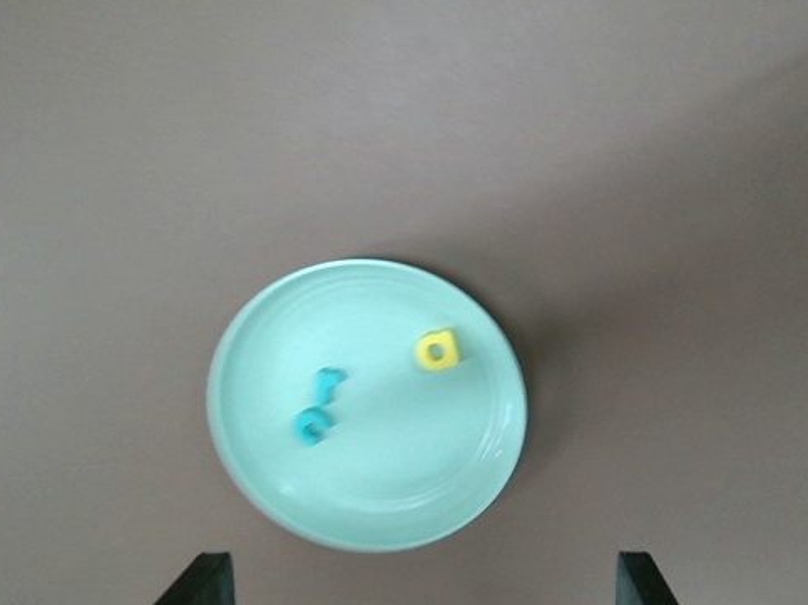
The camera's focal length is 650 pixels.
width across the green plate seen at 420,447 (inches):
7.8
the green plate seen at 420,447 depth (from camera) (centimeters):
43.1
